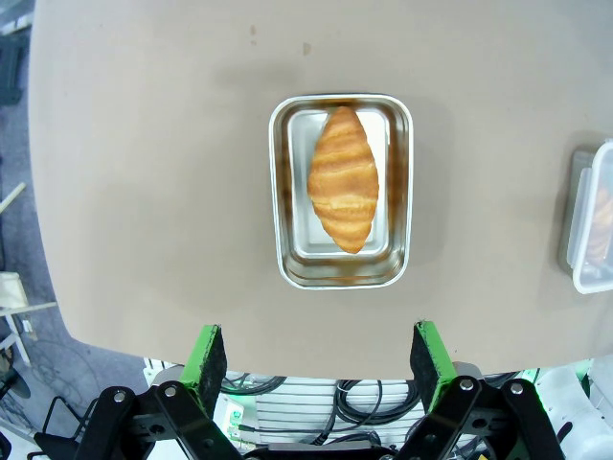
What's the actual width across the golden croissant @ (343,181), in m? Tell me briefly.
To grasp the golden croissant @ (343,181), the gripper must open about 0.064 meters.
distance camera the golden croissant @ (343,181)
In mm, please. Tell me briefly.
The distance from the camera to the golden croissant @ (343,181) is 311 millimeters.
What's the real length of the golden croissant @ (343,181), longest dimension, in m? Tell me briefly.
From one end to the other, the golden croissant @ (343,181) is roughly 0.120 meters.
